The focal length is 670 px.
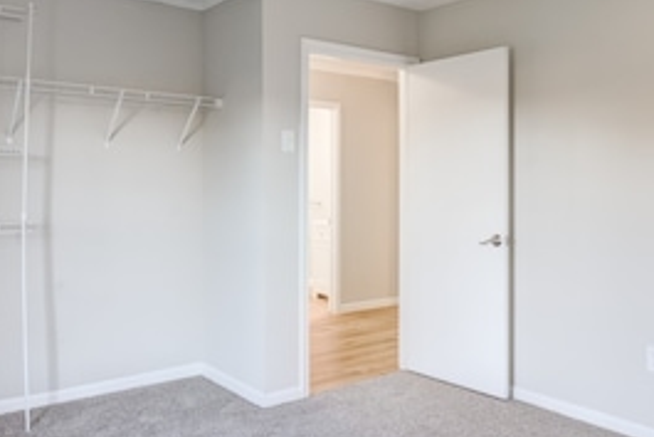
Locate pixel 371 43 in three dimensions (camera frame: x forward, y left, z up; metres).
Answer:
(4.21, -0.30, 1.13)

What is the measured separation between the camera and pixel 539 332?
3680 mm

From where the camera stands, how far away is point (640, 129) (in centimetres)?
313

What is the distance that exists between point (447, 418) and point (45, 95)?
9.40 ft

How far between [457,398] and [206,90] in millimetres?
2497

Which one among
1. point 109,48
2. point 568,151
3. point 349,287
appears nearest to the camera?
point 568,151

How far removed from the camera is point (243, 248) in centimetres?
404

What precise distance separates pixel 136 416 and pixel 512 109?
8.84 ft

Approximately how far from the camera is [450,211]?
13.5ft

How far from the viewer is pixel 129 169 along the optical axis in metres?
4.21

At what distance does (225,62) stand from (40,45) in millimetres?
1015

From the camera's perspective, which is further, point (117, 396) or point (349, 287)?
point (349, 287)

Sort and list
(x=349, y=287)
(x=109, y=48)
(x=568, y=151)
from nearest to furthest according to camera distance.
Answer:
(x=568, y=151) → (x=109, y=48) → (x=349, y=287)

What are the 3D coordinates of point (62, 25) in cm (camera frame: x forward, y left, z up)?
(396, 149, 112)

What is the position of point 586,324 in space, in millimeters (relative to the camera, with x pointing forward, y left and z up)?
(3426, -1387, -558)

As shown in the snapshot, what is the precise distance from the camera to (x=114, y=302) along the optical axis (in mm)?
4193

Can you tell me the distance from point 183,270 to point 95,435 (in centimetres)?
119

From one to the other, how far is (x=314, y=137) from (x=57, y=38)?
3482 millimetres

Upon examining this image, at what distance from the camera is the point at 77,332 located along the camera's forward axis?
13.4ft

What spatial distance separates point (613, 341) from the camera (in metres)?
3.30

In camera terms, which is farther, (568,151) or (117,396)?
(117,396)

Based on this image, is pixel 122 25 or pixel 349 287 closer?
pixel 122 25

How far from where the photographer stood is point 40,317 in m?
3.98
